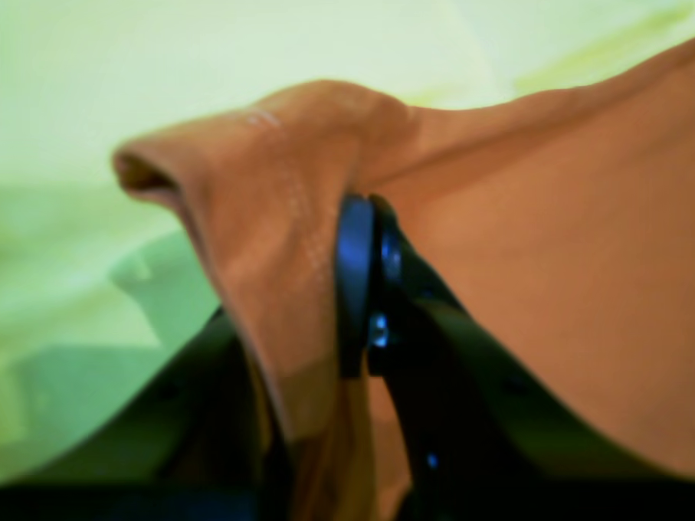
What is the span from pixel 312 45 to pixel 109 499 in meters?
0.176

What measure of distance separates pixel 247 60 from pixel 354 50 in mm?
48

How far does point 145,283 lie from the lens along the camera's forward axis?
13.2 centimetres

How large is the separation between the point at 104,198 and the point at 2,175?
0.096 feet

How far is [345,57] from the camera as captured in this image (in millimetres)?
179

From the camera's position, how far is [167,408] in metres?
0.063

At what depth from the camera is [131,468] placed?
0.168 feet

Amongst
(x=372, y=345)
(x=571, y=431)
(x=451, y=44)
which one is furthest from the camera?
(x=451, y=44)

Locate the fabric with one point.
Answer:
(609, 253)

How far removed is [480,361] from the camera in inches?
2.86

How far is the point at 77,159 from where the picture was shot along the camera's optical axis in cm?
13.2

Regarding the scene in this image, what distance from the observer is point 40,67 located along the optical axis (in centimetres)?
13.2

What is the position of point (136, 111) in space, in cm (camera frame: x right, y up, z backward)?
(-7.2, 5.1, -14.2)

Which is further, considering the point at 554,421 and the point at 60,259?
the point at 60,259

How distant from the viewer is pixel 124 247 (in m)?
0.132

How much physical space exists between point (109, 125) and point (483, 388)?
0.459ft

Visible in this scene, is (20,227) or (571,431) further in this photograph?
(20,227)

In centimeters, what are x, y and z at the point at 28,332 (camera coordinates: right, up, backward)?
(-9.4, -2.1, -12.0)
